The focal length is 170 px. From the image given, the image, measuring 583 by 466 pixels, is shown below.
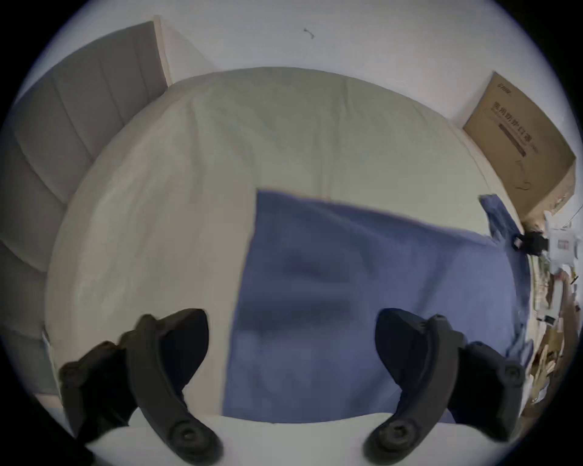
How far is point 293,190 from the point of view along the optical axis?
0.595 ft

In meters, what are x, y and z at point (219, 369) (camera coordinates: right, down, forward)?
(-0.059, 0.111, 0.104)

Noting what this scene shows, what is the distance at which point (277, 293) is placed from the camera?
136 mm

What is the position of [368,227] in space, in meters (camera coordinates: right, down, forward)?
(0.079, -0.007, 0.168)

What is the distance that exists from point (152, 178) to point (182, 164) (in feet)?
0.162

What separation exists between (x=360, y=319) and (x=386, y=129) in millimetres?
343

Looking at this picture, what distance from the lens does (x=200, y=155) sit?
0.200 meters

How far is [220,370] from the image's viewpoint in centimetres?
10.4

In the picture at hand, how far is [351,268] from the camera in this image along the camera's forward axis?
0.148m

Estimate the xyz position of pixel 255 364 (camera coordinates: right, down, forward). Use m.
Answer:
(-0.029, 0.104, 0.110)

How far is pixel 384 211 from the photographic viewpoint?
178 mm

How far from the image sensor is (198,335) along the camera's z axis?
0.074 m

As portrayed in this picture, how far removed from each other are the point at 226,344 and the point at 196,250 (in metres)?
0.088

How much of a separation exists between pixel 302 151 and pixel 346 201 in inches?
3.57

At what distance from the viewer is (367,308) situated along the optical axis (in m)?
0.133

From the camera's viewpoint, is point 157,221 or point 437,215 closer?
point 157,221

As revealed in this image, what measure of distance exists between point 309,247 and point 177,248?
0.129 m

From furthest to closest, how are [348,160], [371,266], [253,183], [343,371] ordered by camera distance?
1. [348,160]
2. [253,183]
3. [371,266]
4. [343,371]

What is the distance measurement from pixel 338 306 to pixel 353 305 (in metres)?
0.014

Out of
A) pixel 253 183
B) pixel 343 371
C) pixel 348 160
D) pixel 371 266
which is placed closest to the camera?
pixel 343 371

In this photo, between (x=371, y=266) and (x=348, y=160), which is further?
(x=348, y=160)

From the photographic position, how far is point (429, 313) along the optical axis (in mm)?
129

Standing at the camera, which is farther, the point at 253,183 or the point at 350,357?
the point at 253,183
